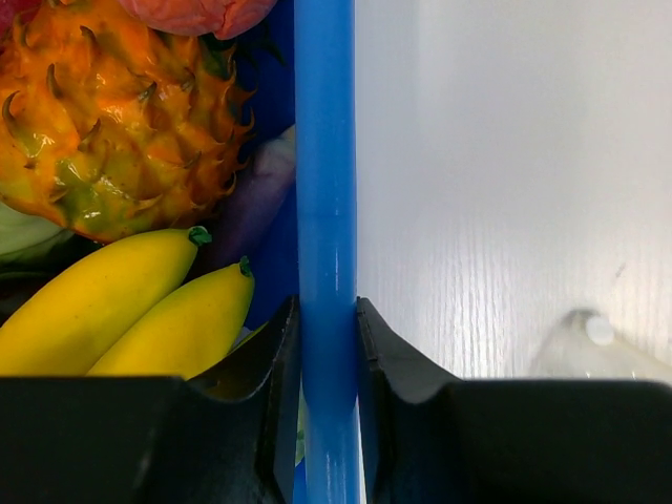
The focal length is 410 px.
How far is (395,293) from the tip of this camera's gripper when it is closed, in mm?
106

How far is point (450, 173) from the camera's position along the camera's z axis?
0.238 metres

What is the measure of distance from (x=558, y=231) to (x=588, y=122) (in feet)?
0.205

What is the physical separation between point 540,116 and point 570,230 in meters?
0.067

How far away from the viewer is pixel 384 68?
23.6 centimetres

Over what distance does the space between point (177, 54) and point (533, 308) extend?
224 millimetres

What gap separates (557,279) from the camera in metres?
0.236

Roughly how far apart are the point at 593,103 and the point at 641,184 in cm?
5.2

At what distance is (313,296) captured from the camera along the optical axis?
12.4 centimetres

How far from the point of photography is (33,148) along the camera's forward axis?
144mm

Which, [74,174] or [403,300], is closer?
[74,174]

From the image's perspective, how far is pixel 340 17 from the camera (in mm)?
114

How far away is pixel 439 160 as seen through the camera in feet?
0.780

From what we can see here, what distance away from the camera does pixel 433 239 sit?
24.3 cm

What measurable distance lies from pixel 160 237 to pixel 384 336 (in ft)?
0.333

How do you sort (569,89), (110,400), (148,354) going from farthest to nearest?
(569,89) > (148,354) > (110,400)

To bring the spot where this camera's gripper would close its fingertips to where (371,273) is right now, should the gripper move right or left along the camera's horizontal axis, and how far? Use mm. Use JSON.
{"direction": "right", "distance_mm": 22}

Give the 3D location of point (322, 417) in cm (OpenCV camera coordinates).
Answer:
(-0.5, 5.0, 12.7)

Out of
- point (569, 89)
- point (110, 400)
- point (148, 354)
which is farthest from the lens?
point (569, 89)

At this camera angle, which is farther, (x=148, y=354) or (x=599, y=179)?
(x=599, y=179)

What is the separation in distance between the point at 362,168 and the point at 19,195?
16.5 cm

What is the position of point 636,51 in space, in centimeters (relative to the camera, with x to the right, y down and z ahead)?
(16.2, -11.0, 21.9)

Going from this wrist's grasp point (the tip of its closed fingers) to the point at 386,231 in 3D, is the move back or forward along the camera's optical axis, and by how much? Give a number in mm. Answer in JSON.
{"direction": "forward", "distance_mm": 96}

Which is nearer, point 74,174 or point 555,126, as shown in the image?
point 74,174

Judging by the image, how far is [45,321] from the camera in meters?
0.135

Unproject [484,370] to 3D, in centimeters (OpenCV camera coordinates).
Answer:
(8.9, 6.9, 24.6)

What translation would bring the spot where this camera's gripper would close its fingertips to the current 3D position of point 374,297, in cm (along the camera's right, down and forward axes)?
(2.4, 0.6, 10.1)
